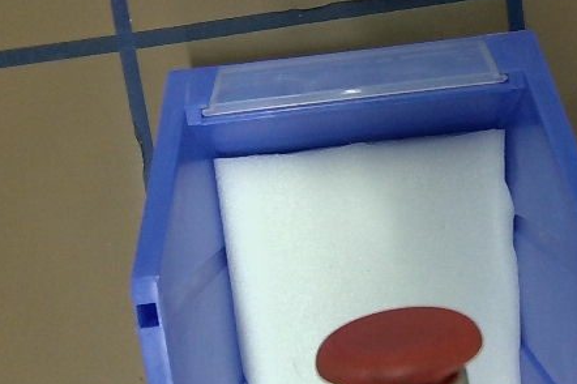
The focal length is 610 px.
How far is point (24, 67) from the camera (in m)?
0.371
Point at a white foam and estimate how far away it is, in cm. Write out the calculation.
Location: (343, 234)
Opposite edges: (236, 313), (517, 285)
Size in pixels = sqrt((517 - 236)^2 + (313 - 285)^2) = 282 px
Real size: about 16.0 cm
Distance from the camera = focal length * real size / size in pixels = 610 * 16.0 / 282 = 34.6 cm
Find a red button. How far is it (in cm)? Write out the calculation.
Location: (402, 355)
Opposite edges: (318, 366), (481, 345)
Size in pixels = sqrt((481 - 318)^2 + (366 - 345)^2) = 164 px
Real size: about 4.2 cm
Distance from the camera = focal length * real size / size in pixels = 610 * 4.2 / 164 = 15.6 cm
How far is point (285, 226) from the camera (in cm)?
33.6
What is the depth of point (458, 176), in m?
0.338
